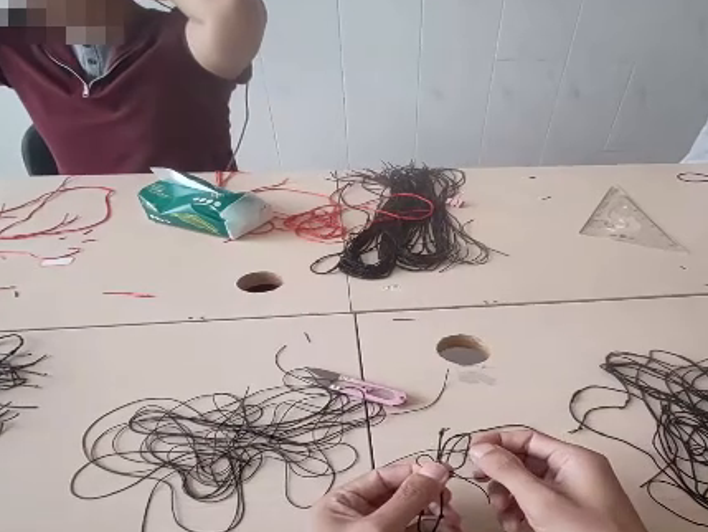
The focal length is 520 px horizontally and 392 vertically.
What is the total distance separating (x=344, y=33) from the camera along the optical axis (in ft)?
5.728

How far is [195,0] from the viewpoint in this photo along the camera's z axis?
0.819 meters

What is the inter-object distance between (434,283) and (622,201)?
0.421 meters

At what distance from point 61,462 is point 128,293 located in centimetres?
27.5

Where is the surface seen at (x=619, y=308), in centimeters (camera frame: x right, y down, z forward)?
(29.5, 6.3, 54.4)

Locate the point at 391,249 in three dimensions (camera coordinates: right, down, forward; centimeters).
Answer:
(5.3, -2.5, 68.0)

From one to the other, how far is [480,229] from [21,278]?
576mm

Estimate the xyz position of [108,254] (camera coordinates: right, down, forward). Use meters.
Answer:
(-0.304, -0.013, 0.710)

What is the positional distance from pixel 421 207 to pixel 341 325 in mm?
348

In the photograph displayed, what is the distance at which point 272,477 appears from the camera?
36.6 centimetres

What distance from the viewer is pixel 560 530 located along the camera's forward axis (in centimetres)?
23.8

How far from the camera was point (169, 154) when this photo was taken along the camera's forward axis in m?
1.060

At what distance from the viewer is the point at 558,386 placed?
0.433m

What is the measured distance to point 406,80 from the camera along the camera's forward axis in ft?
6.044

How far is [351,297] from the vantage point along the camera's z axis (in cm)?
58.6

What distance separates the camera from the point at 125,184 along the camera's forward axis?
3.081ft

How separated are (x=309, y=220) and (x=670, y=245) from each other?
50.2 cm

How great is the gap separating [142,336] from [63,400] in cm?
11.0
